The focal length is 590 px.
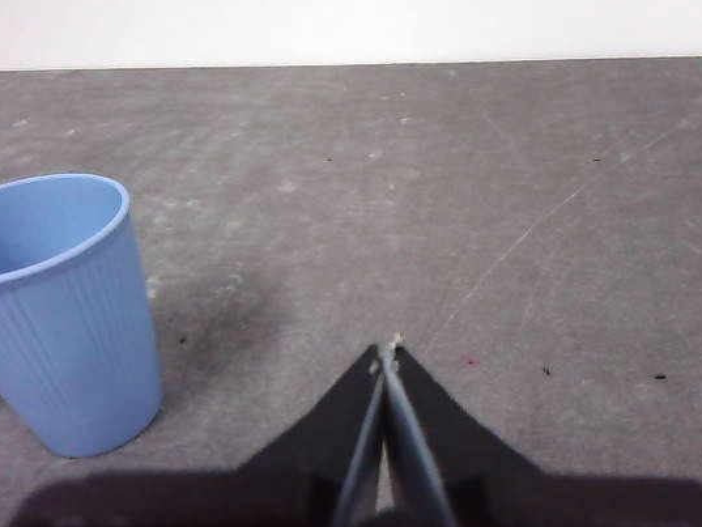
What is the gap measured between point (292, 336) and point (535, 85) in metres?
0.441

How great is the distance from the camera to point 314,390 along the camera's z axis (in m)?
0.293

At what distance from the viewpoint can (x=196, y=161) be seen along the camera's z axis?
0.535m

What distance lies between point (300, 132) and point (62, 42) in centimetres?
44.0

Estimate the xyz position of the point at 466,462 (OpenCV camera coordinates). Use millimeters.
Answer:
(16, 27, 82)

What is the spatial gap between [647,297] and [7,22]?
85.3 cm

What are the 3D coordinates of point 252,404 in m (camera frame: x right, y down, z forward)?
(-0.047, 0.068, 0.290)

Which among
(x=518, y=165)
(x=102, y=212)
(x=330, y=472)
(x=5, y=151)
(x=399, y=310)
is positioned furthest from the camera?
(x=5, y=151)

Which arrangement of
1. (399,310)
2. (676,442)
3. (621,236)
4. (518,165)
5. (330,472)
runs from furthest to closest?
(518,165) > (621,236) > (399,310) > (676,442) > (330,472)

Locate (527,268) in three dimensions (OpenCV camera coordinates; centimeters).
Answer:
(10.8, 0.3, 35.5)

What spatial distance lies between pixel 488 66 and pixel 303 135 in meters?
0.271

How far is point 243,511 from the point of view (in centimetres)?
5.4

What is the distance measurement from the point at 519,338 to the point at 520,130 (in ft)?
0.926

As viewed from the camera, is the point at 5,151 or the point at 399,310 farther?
the point at 5,151

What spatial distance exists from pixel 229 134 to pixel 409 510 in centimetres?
52.9

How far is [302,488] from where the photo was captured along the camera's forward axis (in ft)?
0.186

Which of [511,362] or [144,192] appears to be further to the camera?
[144,192]

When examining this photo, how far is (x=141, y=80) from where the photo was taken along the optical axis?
29.81 inches

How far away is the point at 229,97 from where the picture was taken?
26.53 inches

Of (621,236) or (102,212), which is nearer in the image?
(102,212)

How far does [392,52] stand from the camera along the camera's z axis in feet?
2.390

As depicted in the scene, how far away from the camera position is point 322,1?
2.325ft

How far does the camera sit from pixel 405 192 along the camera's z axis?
1.481 ft
